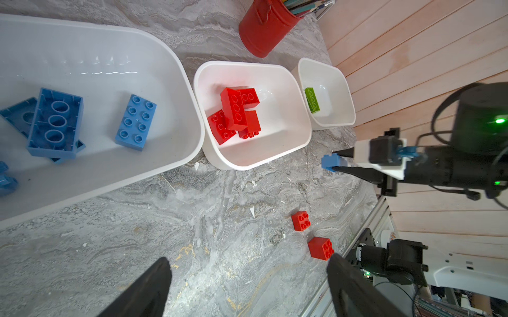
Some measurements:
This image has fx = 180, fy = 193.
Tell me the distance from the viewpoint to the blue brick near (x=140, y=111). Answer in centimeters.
It's roughly 24 cm from the lens.
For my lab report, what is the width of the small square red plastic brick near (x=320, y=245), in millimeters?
About 47 mm.
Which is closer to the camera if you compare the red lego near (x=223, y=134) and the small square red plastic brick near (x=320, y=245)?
The red lego sits closer.
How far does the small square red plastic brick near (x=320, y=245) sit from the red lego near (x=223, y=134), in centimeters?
Estimated: 29 cm.
